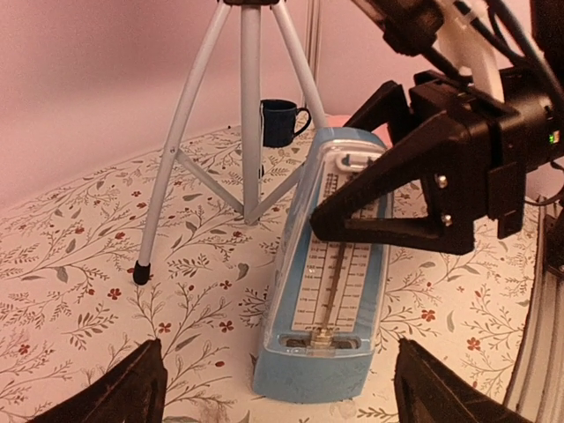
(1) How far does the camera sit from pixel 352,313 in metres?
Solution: Pixel 352,313 sits about 0.181 metres away.
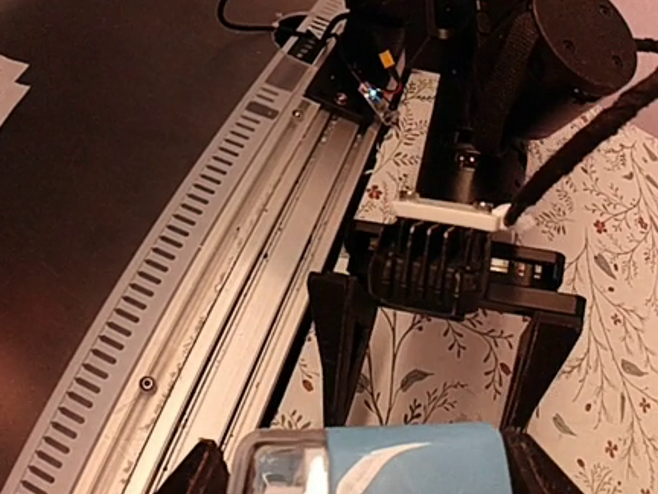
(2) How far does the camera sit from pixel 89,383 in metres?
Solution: Pixel 89,383 sits about 0.304 metres away.
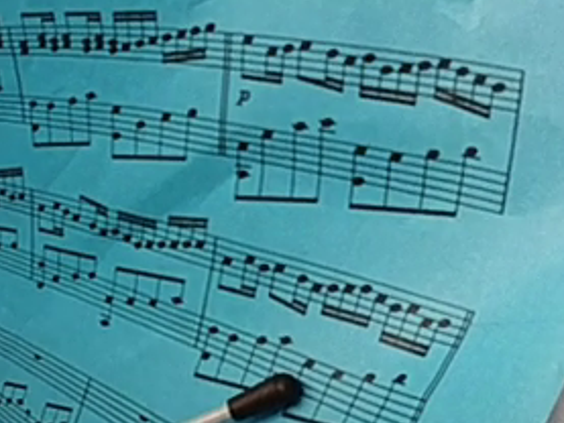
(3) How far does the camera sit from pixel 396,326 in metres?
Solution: Pixel 396,326 sits about 0.110 metres away.
